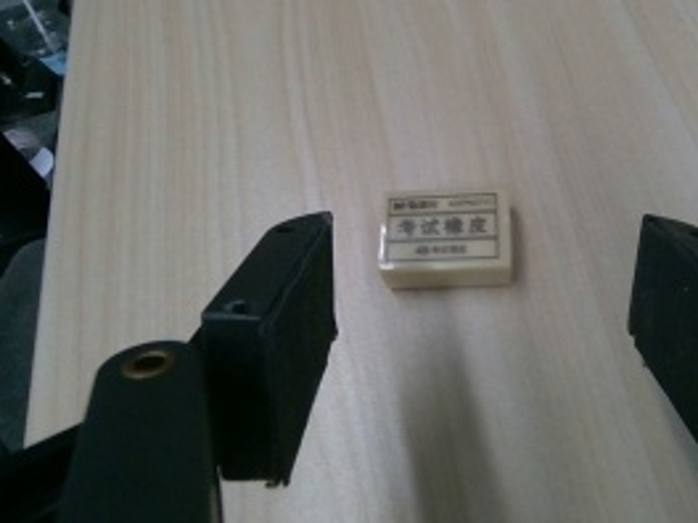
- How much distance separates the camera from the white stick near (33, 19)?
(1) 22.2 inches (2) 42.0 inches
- (2)
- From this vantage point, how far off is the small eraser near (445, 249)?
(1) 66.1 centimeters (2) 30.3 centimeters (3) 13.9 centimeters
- (3)
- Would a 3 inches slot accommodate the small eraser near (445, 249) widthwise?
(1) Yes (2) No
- (1)
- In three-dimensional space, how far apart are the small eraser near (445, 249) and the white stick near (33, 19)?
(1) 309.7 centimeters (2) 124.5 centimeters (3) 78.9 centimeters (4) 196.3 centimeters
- (2)
